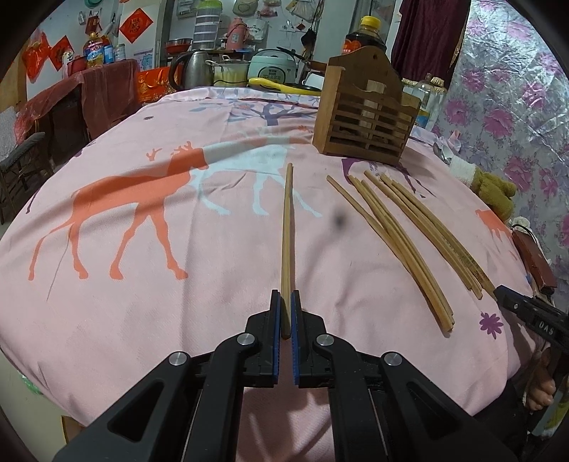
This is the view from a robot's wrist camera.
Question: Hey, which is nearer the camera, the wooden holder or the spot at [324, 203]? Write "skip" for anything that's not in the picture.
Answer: Weighing the wooden holder against the spot at [324, 203] for camera distance, the nearer is the spot at [324, 203].

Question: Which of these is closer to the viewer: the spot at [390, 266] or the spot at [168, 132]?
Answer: Comparing how far the spot at [390, 266] and the spot at [168, 132] are from the camera, the nearer is the spot at [390, 266].

